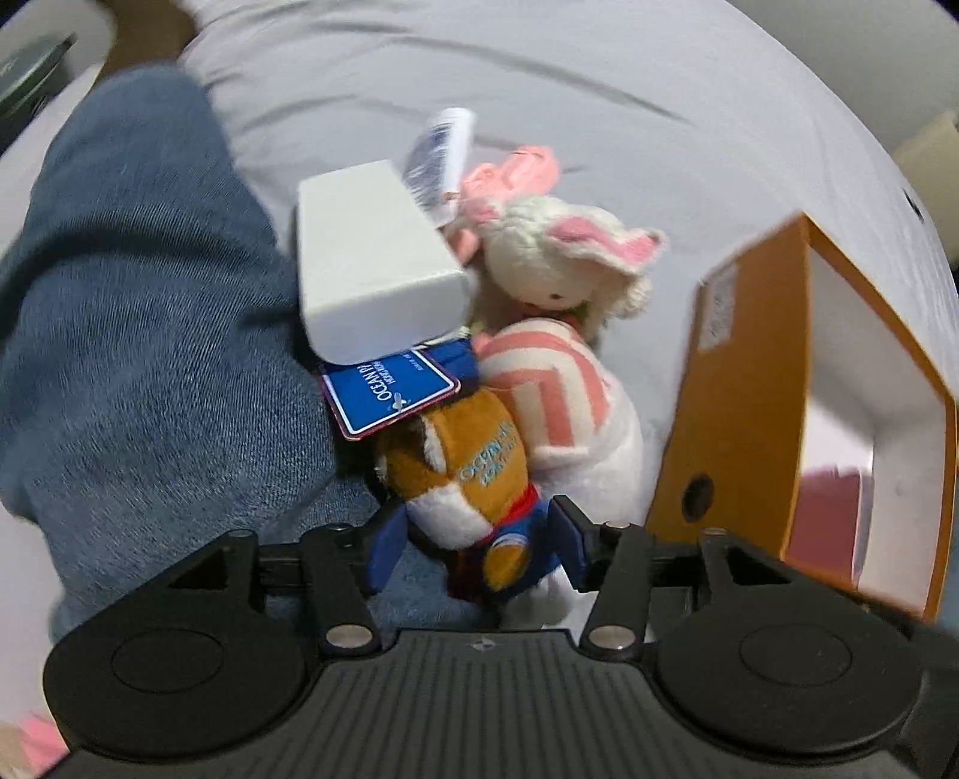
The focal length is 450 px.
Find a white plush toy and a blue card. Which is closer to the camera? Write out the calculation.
White plush toy: pixel (570, 263), depth ≈ 18.8 cm
Blue card: pixel (367, 396), depth ≈ 13.8 cm
Compare the depths: 13.8 < 18.8
Closer: blue card
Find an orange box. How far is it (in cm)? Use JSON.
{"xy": [804, 371], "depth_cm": 18.5}
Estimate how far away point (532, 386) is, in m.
0.173
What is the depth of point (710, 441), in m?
0.240
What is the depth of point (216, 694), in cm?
4.1
